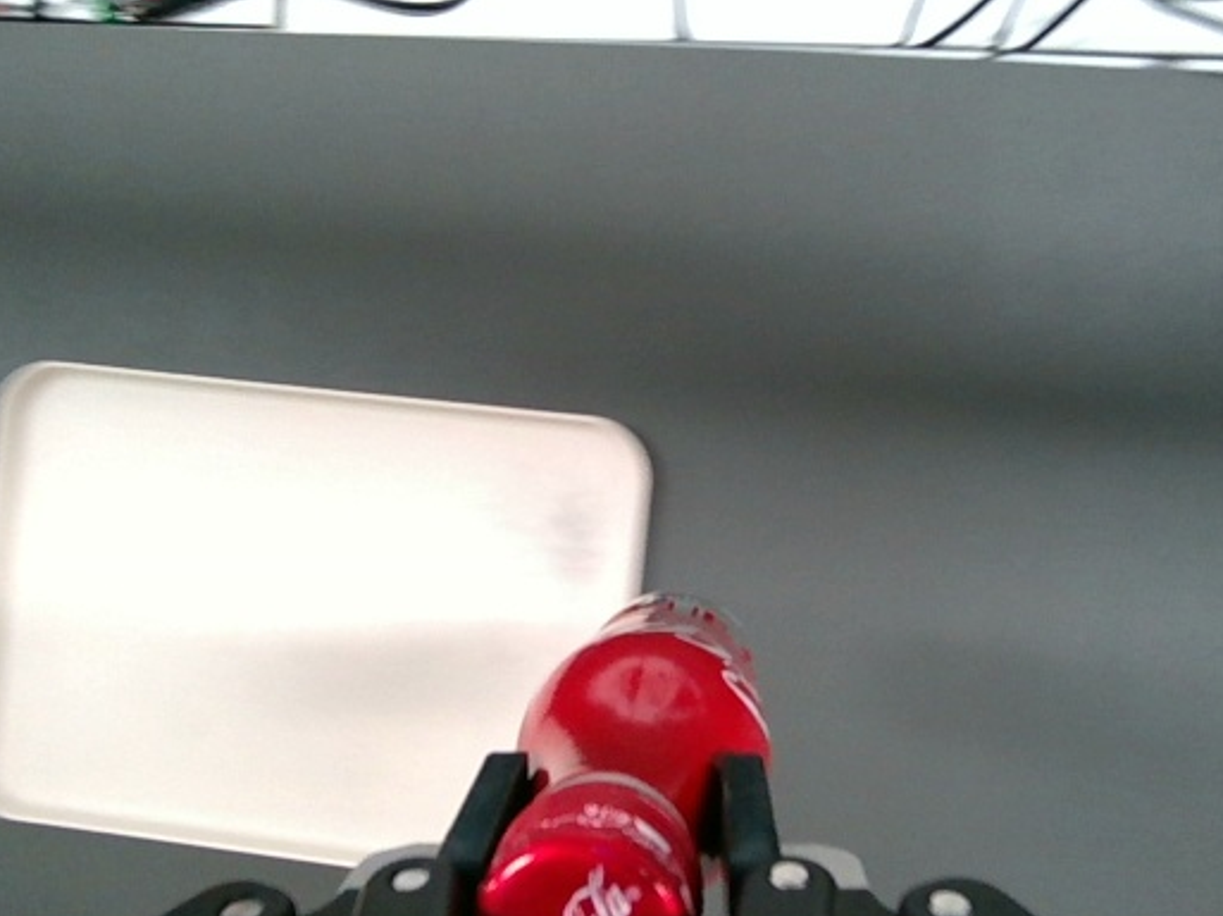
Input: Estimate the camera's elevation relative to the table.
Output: The lens's height over the table is 50.5 cm.
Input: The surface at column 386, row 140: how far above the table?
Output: Measured up from the table, the surface at column 386, row 140 is at 0.0 cm.
